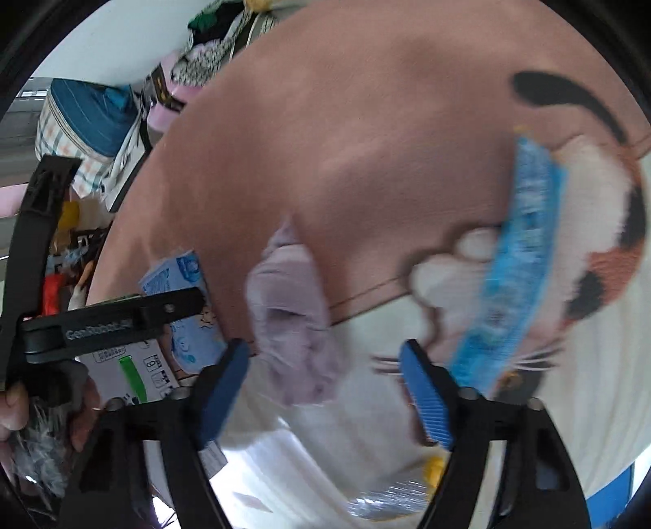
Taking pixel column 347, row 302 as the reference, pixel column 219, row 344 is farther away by 39 mm.
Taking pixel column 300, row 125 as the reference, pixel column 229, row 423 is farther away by 80 mm.
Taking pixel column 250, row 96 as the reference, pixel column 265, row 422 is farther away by 50 mm.
